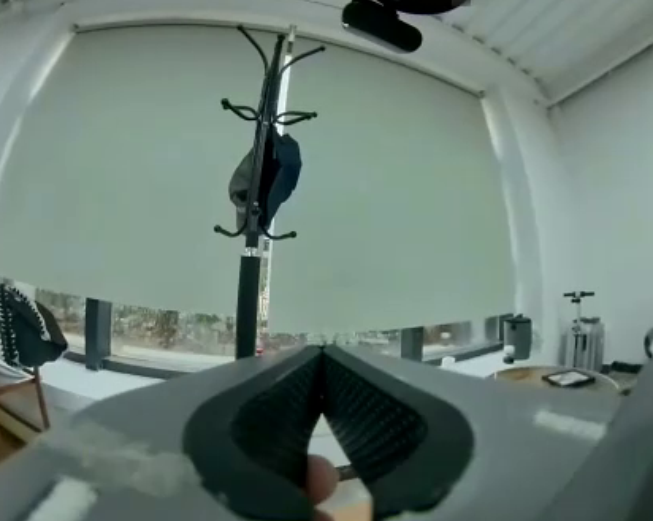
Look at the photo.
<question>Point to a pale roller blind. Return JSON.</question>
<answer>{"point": [102, 176]}</answer>
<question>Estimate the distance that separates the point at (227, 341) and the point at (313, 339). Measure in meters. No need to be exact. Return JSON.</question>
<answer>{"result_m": 0.44}</answer>
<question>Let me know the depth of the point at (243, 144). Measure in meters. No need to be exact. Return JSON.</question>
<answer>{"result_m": 1.05}</answer>
